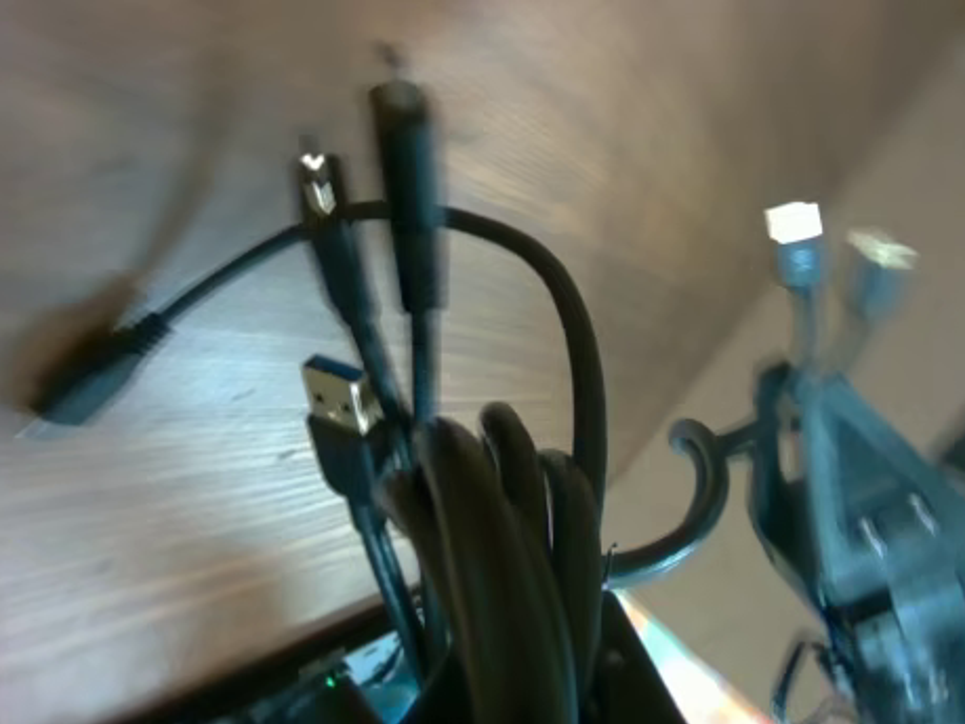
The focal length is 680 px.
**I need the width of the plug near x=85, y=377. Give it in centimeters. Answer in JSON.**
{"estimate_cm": 2.1}

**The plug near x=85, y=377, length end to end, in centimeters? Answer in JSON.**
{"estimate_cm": 4.6}

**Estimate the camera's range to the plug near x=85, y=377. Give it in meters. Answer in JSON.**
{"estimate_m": 0.210}

